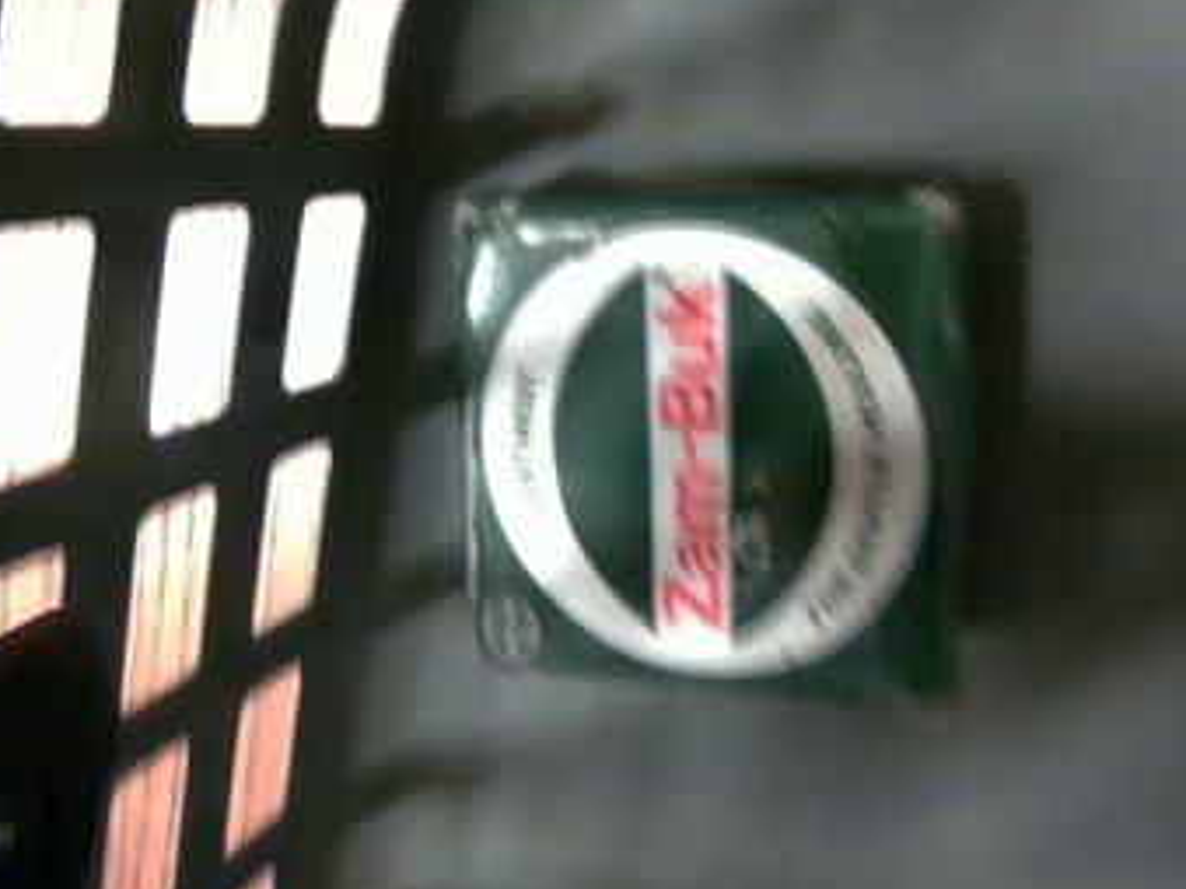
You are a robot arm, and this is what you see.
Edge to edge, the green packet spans 2.4 inches.
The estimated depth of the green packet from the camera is 5.4 inches.
